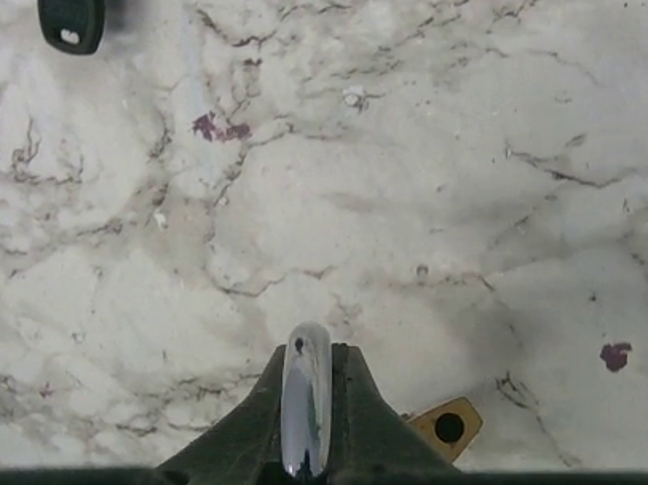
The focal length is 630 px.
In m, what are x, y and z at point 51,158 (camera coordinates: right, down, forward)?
(-0.116, -0.036, 0.274)

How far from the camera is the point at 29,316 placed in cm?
32.3

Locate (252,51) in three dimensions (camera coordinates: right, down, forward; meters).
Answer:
(-0.022, -0.060, 0.203)

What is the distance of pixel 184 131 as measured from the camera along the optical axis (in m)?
0.229

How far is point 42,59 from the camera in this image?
25.9 cm

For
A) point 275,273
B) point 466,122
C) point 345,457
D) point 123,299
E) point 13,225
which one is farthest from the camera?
point 13,225

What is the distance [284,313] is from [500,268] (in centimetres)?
8.4

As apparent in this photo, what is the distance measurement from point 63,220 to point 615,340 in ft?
0.757

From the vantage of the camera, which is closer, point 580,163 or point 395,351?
point 580,163

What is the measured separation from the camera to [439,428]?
0.183 meters

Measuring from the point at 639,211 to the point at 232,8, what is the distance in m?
0.136

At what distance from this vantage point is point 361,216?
199 millimetres

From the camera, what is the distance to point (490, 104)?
16.8cm

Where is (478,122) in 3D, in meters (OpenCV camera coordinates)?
(0.042, -0.033, 0.171)

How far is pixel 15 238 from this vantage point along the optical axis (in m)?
0.308

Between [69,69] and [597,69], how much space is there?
195mm

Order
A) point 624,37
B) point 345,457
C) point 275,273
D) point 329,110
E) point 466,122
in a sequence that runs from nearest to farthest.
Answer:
point 345,457 < point 624,37 < point 466,122 < point 329,110 < point 275,273

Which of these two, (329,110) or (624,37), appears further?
(329,110)

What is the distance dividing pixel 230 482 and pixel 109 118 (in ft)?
0.669

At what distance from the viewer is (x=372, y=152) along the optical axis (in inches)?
7.51

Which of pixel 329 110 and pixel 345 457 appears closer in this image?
pixel 345 457

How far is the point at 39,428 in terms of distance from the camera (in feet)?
1.165

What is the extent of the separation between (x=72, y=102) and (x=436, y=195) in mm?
157
